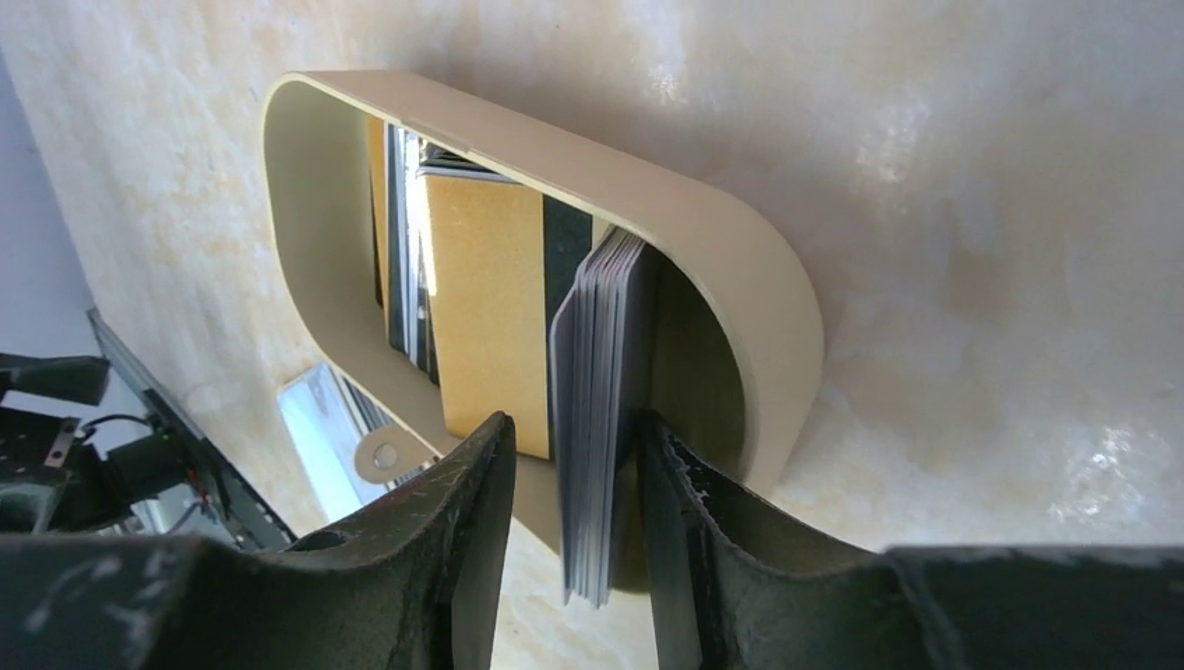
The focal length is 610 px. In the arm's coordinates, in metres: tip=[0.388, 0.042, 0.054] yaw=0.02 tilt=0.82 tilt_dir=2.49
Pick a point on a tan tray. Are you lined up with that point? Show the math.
Tan tray: at (704, 229)
Spot straight below the gripper: (664, 369)
Offset right in the image ≈ 0.025 m
Offset up in the image ≈ 0.050 m
Image right, in the arm's axes = (cos(yaw), sin(yaw)) = (cos(0.02), sin(0.02)) = (1.000, 0.020)
Image up, in the arm's axes = (-sin(yaw), cos(yaw)) = (-0.020, 1.000)
Move = offset right × image right + offset up × image up = 0.025 × (1.000, 0.020) + 0.050 × (-0.020, 1.000) = (0.024, 0.051) m
Goal = tip + move = (0.388, 0.042) + (0.024, 0.051) = (0.412, 0.093) m
Distance to move = √(0.024² + 0.051²) = 0.056 m
Lined up (within 0.02 m)? 0.056 ≥ 0.02, so no
